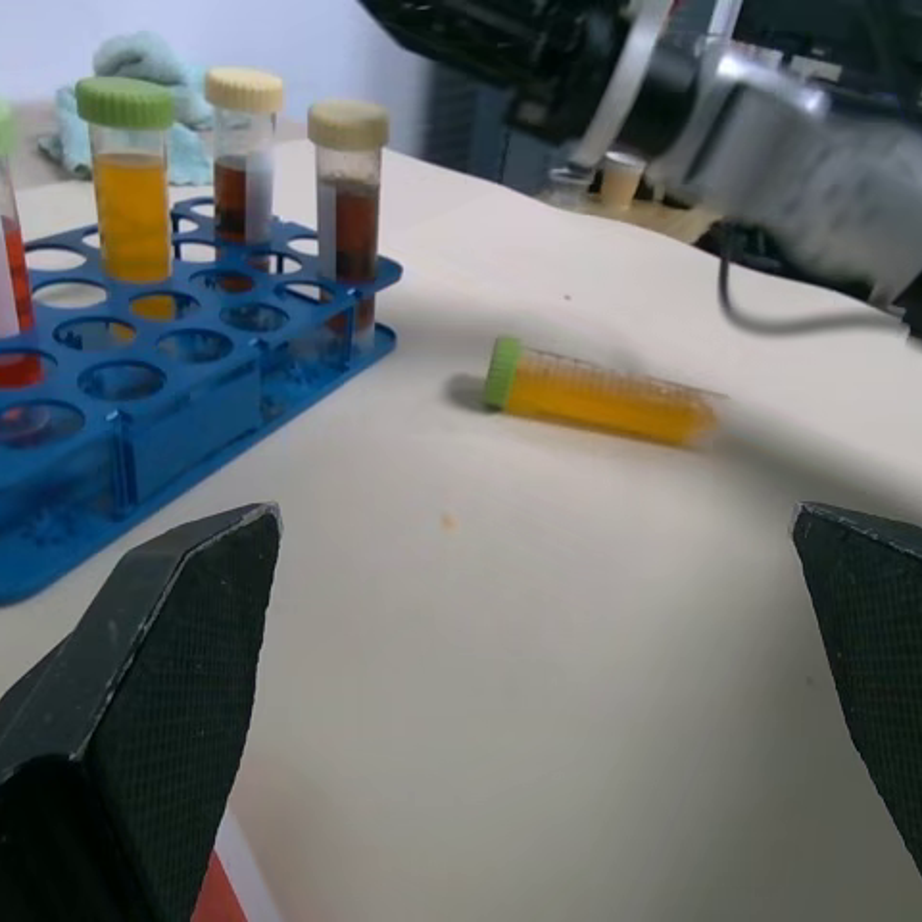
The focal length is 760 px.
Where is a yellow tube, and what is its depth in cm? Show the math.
Pixel: (602, 398)
Edges: (489, 370), (709, 431)
Size in pixels = √((709 - 489)² + (431 - 370)²) = 228 px
Physical size ≈ 11.0 cm
Distance from the camera = focal length · physical size / size in pixels = 760 · 11.0 / 228 = 36.7 cm
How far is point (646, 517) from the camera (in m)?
0.315
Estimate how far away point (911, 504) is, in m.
0.361
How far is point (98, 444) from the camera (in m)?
0.241
